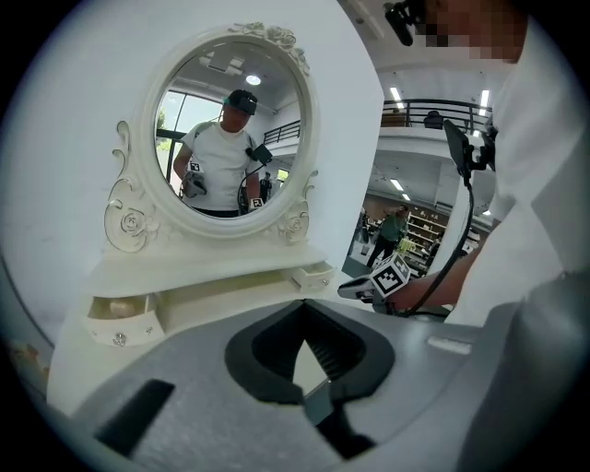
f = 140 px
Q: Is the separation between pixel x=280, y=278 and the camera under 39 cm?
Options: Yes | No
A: No
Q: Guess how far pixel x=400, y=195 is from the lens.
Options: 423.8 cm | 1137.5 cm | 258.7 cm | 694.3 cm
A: 423.8 cm
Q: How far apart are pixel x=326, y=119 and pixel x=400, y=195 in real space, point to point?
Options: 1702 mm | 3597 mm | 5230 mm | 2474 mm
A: 5230 mm
